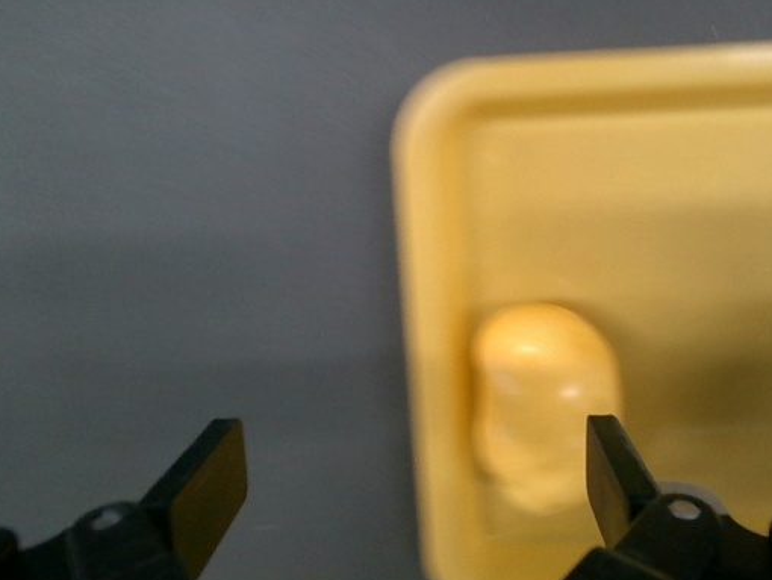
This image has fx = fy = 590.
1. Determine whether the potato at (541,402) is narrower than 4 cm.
no
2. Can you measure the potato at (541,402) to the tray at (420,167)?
10.8 cm
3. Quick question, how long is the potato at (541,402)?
8.7 cm
